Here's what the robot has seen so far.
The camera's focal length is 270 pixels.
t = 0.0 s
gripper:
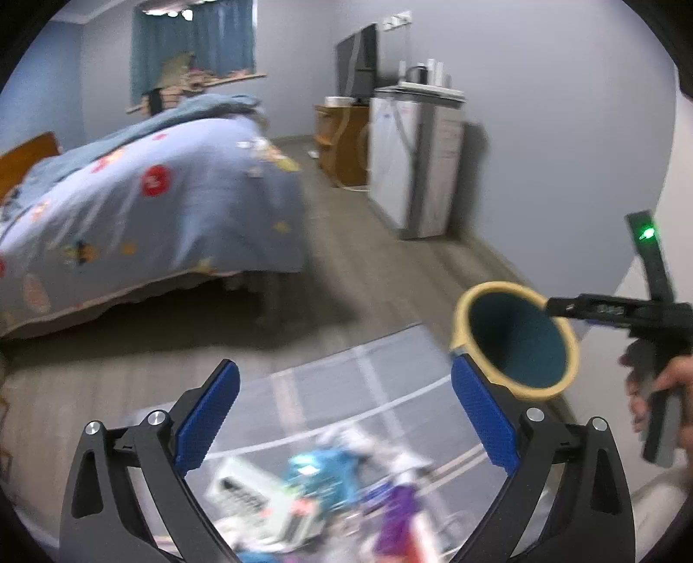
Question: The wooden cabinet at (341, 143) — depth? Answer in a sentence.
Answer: It's roughly 1354 mm from the lens.

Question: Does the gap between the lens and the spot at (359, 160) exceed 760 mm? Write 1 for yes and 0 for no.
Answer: 1

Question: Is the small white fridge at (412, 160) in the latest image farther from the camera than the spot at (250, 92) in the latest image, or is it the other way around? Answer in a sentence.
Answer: My answer is the spot at (250, 92) in the latest image.

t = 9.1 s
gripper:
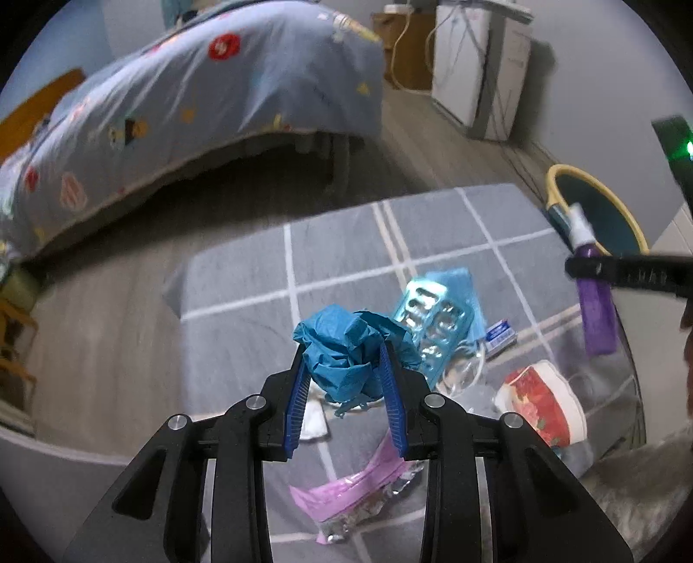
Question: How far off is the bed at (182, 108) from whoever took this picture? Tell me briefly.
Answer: Somewhere near 427 mm.

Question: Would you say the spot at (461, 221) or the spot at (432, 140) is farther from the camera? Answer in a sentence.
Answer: The spot at (432, 140) lies farther out.

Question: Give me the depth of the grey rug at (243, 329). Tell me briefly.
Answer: Roughly 258 mm.

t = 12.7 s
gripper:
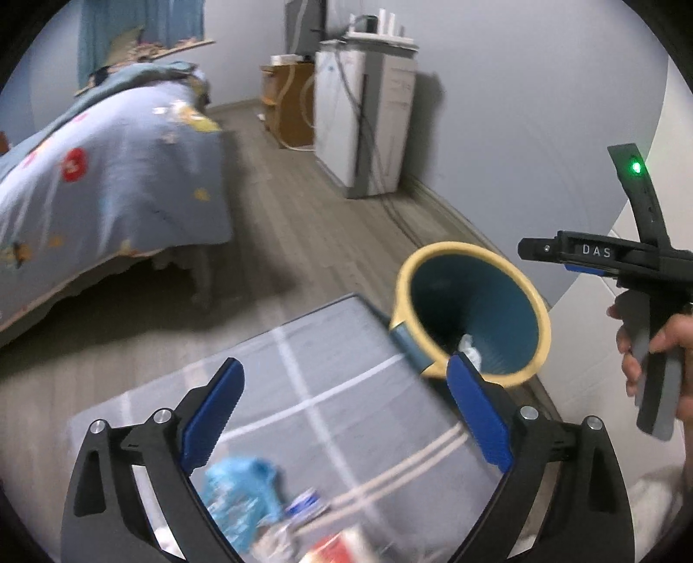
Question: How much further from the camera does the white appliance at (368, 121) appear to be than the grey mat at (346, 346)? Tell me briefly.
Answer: About 437 mm further away.

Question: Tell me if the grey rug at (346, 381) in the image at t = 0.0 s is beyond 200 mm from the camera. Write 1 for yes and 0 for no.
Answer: 1

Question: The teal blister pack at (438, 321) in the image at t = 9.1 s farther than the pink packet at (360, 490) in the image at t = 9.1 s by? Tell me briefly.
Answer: Roughly 78 mm farther from the camera.

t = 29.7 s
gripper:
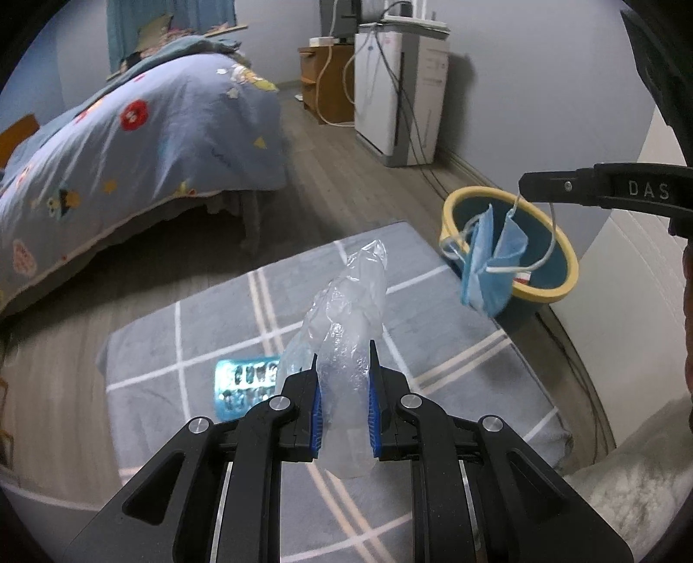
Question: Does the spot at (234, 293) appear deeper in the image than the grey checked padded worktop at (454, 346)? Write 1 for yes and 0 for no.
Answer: 1

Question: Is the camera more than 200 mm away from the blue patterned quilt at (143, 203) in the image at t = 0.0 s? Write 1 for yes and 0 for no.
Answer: 1

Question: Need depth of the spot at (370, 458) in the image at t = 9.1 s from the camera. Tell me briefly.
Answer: Estimated at 190 mm.

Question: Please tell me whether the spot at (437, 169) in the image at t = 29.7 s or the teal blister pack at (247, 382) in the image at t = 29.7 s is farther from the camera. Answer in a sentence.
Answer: I'd go with the spot at (437, 169) in the image at t = 29.7 s.

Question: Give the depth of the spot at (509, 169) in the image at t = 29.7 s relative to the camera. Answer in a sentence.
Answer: I'd estimate 722 mm.

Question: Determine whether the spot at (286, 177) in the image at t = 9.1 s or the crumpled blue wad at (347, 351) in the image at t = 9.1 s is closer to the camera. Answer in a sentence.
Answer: The crumpled blue wad at (347, 351) in the image at t = 9.1 s is nearer.

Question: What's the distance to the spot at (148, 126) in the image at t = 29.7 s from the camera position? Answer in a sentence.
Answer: The depth is 391 mm.

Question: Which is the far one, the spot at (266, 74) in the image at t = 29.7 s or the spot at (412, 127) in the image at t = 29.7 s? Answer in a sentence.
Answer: That would be the spot at (266, 74) in the image at t = 29.7 s.

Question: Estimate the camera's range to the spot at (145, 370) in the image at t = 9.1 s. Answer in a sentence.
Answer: That's 460 mm.

